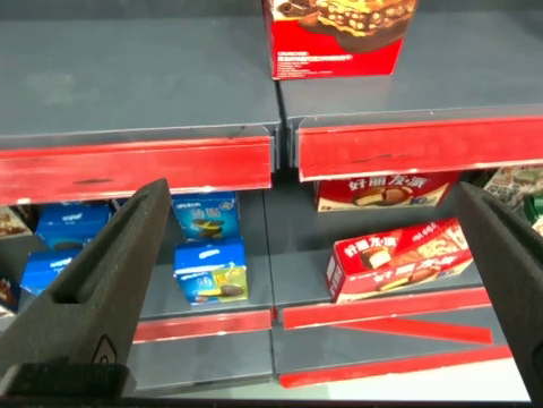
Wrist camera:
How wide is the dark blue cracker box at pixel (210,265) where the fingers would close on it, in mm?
approx. 102 mm

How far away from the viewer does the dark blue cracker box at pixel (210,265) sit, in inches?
approx. 20.9 in

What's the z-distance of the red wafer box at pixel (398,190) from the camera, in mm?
approx. 717 mm

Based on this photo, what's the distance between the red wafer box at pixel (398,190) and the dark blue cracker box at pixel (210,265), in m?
approx. 0.392 m

